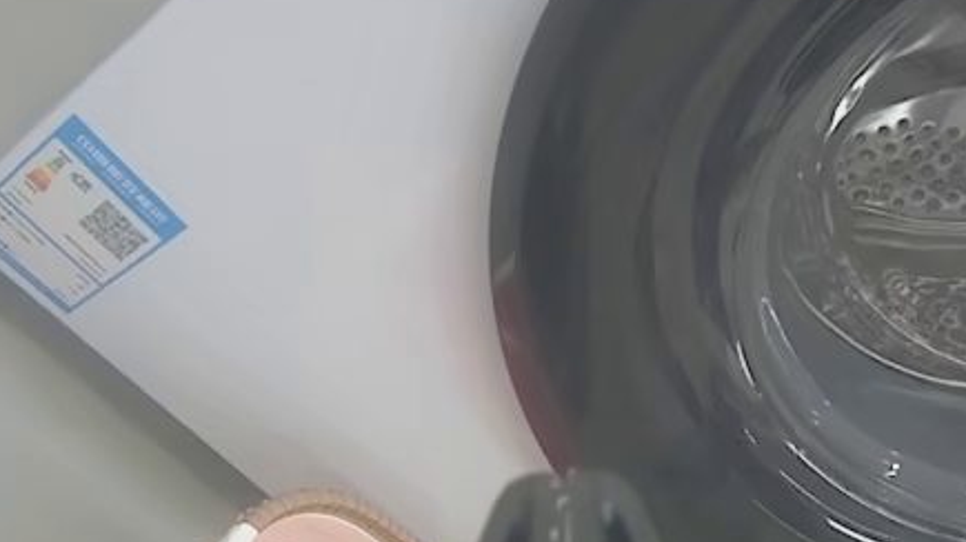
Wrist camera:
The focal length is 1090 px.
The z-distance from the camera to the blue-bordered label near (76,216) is 52.8 cm.
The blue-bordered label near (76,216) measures 6.7 cm across.
